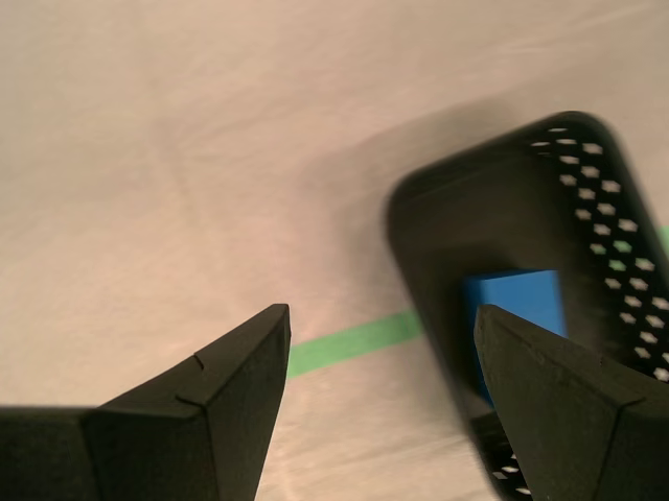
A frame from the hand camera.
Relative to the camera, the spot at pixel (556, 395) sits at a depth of 7.1 centimeters.
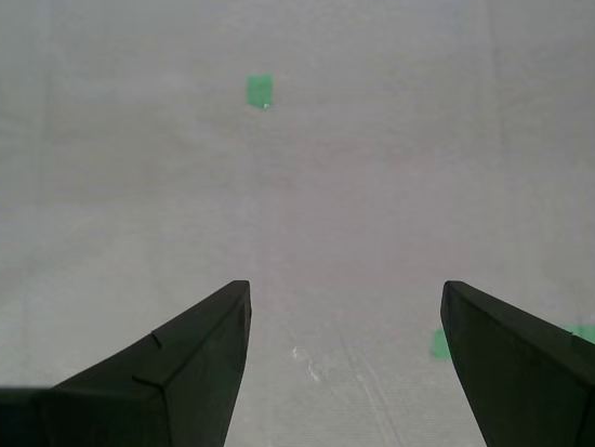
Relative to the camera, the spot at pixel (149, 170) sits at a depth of 31.2 centimeters.
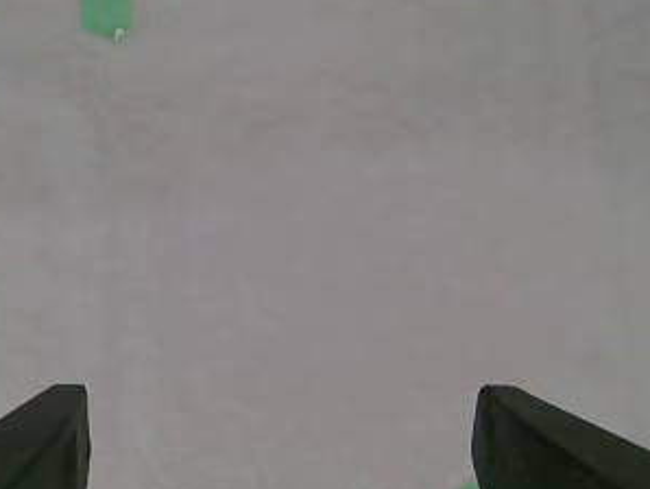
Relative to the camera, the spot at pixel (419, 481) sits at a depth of 28.1 centimeters.
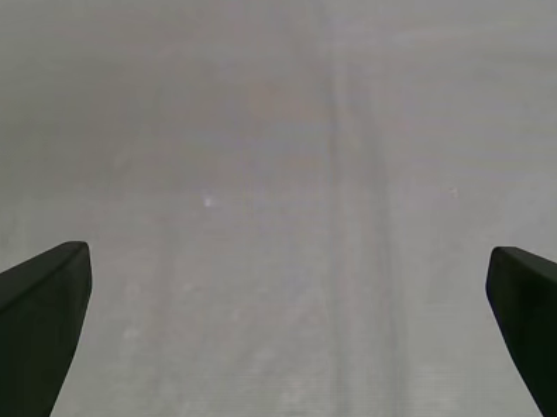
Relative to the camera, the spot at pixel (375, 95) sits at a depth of 32.8 centimeters.
